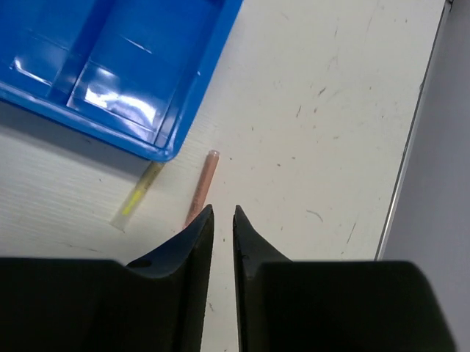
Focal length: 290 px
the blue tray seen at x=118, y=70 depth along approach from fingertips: 16 centimetres
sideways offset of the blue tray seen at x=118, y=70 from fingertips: left by 10 centimetres
